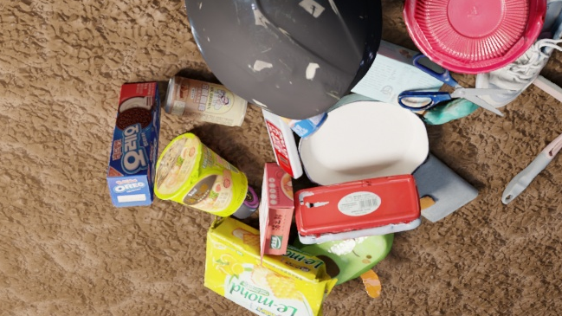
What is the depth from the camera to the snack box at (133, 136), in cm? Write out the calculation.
Edges: (142, 81), (127, 206)
Real span across the line of sight ≈ 17.8 cm
Span in the image = √((142 - 127)² + (206 - 81)²) = 126 px
Focal length ≈ 790 px
Distance from the camera = focal length · real span / span in the image = 790 · 17.8 / 126 = 111.6 cm
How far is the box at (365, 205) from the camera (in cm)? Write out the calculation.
Edges: (294, 217), (419, 200)
Real span across the line of sight ≈ 20.4 cm
Span in the image = √((419 - 294)² + (217 - 200)²) = 126 px
Distance from the camera = focal length · real span / span in the image = 790 · 20.4 / 126 = 127.9 cm
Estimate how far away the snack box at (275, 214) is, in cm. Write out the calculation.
Edges: (277, 164), (277, 255)
Real span across the line of sight ≈ 14.9 cm
Span in the image = 255 - 164 = 91 px
Distance from the camera = focal length · real span / span in the image = 790 · 14.9 / 91 = 129.4 cm
